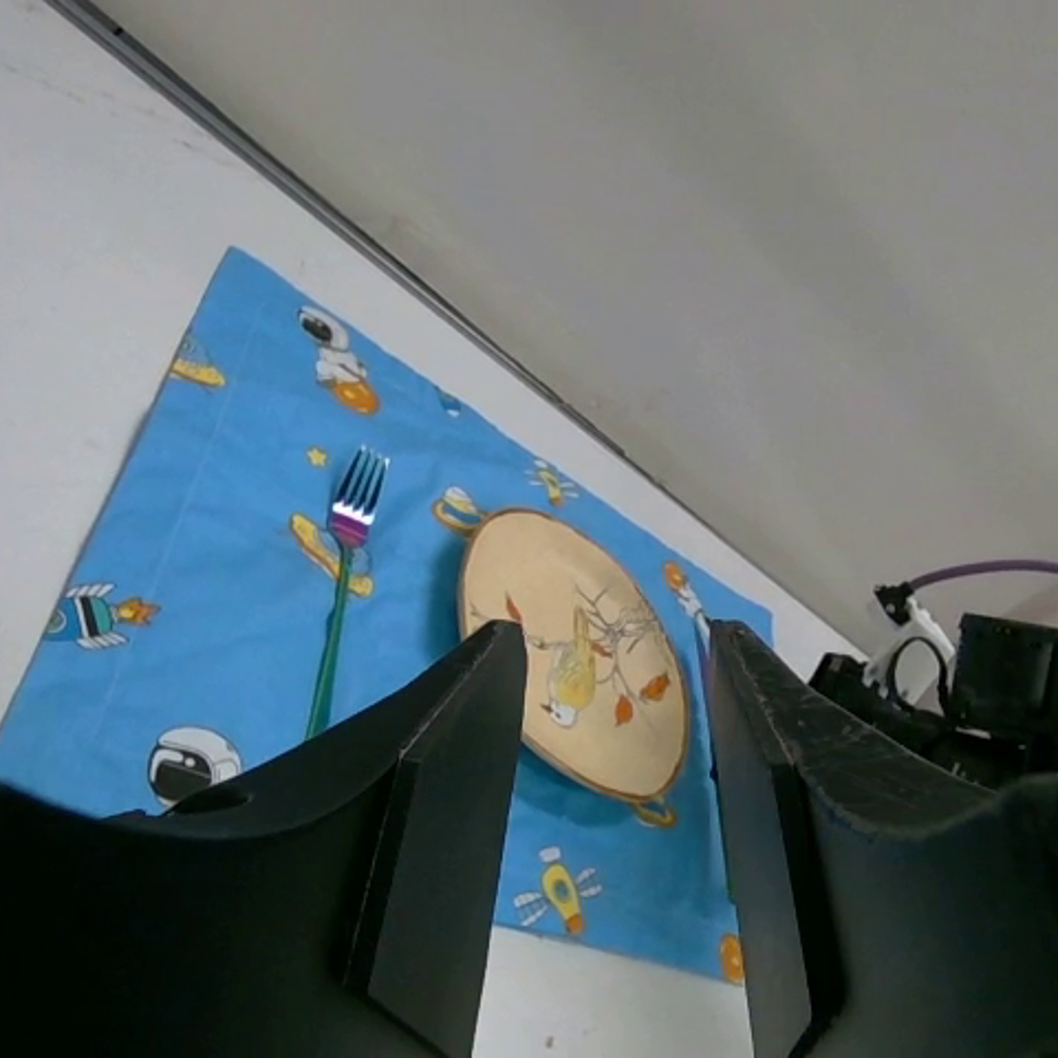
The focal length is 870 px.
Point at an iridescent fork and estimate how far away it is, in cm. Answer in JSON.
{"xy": [358, 497], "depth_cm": 48.0}
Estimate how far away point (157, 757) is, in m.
0.324
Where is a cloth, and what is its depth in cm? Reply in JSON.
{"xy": [170, 673], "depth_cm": 34.5}
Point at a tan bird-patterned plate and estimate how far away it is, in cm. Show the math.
Pixel: (607, 699)
Edges: (497, 511), (670, 821)
Apparent size = √((670 − 497)² + (821 − 511)²) = 355 px
Physical size ≈ 22.6 cm
Depth = focal length × physical size / apparent size = 870 × 22.6 / 355 = 55.4 cm
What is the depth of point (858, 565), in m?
0.966
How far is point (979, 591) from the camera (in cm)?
101.3
